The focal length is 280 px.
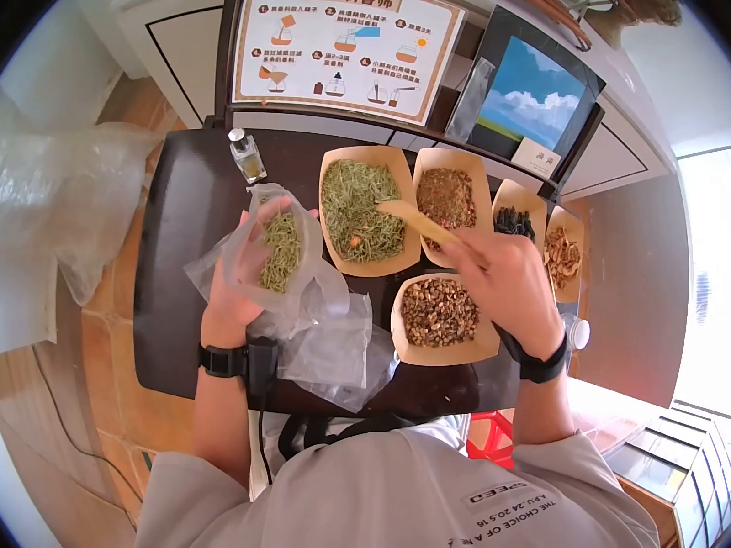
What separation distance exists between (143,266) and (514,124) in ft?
8.67

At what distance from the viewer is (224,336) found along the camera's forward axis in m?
0.29

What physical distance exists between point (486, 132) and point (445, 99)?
0.09 metres

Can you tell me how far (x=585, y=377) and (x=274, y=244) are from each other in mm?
1847

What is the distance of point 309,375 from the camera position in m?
0.33

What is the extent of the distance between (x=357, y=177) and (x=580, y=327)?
0.45 meters

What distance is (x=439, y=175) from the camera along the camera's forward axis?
0.38 m

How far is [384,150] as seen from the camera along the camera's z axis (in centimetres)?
35.3

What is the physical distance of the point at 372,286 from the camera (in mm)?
404

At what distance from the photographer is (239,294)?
26.5cm

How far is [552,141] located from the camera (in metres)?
0.38

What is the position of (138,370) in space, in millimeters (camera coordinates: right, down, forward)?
(-2185, 870, 1911)

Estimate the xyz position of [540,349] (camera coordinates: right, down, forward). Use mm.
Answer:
(159, 66, 211)

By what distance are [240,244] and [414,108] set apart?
0.32 m

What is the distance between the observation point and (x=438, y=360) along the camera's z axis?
0.36 m

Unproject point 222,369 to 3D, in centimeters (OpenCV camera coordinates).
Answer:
(-16.8, 10.9, 28.4)

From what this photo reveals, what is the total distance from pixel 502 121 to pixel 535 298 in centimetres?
31.9

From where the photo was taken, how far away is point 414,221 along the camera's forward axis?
0.30m
